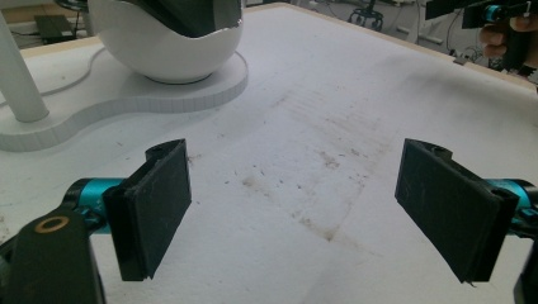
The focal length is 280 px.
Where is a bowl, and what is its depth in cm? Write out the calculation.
Position in the image: (177, 58)
Edges: (100, 38), (235, 48)
Size in pixels = sqrt((235 - 100)**2 + (48 - 38)**2) = 135 px
Real size ~ 11.6 cm
Depth = focal length * real size / size in pixels = 280 * 11.6 / 135 = 24.1 cm
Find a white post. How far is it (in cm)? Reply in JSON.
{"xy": [17, 85], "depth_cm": 19.2}
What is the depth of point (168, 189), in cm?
8.8
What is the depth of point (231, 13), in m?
0.252
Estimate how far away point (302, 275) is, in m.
0.159
